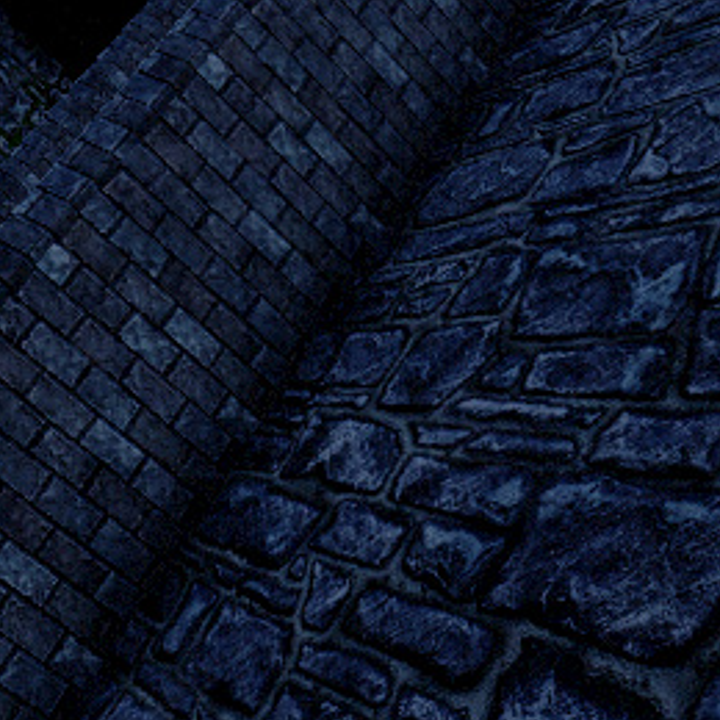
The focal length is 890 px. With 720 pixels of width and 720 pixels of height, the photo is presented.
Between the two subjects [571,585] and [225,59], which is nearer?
[571,585]

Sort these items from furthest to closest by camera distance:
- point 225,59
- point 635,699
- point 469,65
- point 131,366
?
point 469,65, point 225,59, point 131,366, point 635,699

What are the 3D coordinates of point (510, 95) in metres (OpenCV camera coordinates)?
(0.94, -1.72, 5.75)

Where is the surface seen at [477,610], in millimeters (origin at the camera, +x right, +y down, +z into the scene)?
(365, 824, 3282)

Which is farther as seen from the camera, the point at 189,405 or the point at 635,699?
the point at 189,405

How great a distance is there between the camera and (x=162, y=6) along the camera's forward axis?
912 cm

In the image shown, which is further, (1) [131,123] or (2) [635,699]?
(1) [131,123]

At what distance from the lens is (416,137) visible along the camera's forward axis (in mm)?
5868

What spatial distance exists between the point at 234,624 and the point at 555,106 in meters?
3.33

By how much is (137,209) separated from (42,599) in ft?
6.82

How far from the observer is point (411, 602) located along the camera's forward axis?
11.5 ft

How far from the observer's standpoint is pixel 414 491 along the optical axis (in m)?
3.90

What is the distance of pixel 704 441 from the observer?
10.2ft

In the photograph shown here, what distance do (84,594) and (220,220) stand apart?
2141 mm

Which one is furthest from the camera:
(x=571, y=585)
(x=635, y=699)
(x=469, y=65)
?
(x=469, y=65)

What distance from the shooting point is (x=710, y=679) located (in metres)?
2.63

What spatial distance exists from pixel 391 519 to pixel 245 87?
8.86 feet

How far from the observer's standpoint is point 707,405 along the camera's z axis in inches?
125

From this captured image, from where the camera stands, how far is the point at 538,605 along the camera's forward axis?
3130mm

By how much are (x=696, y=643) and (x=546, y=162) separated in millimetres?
2846

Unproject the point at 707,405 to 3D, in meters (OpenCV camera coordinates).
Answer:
(1.10, 0.12, 3.19)

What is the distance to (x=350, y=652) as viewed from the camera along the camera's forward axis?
356 cm

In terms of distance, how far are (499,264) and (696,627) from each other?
7.19 feet
